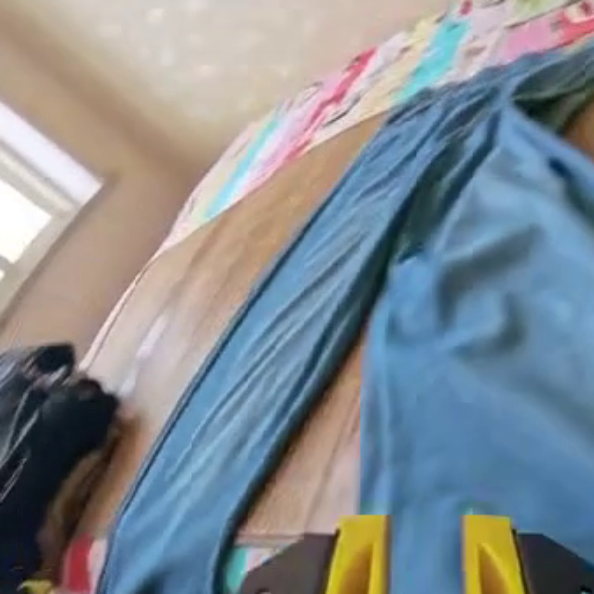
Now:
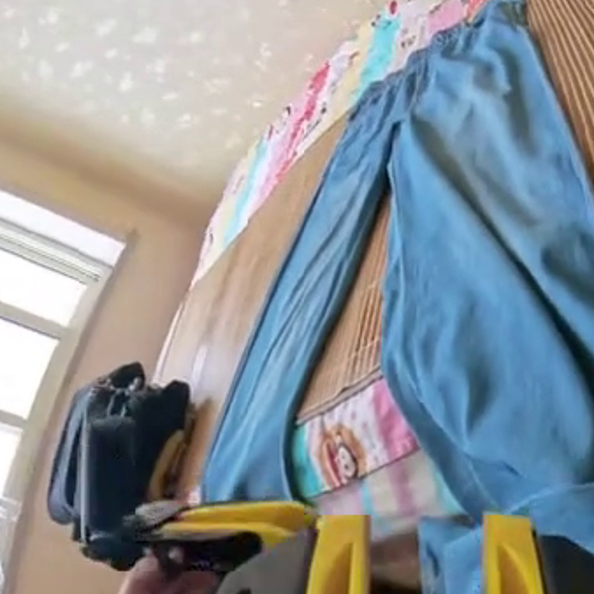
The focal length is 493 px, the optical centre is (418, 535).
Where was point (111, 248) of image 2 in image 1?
[86, 185]
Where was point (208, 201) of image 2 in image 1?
[202, 160]
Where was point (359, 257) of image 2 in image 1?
[362, 315]
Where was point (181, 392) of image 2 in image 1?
[109, 407]
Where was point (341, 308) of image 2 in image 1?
[328, 384]
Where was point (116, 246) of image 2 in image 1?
[92, 185]
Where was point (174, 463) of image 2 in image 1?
[84, 487]
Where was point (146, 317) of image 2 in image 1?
[99, 270]
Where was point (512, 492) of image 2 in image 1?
out of view
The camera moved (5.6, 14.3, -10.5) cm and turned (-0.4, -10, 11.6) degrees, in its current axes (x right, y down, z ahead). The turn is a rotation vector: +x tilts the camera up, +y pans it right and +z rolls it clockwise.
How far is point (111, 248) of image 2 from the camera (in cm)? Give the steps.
Same point in image 1: (86, 185)
Lens distortion: too large to triangulate
Estimated depth ~ 172.7 cm
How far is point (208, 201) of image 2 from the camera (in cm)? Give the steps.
Same point in image 1: (202, 160)
Lens distortion: too large to triangulate
Estimated depth ~ 184.4 cm
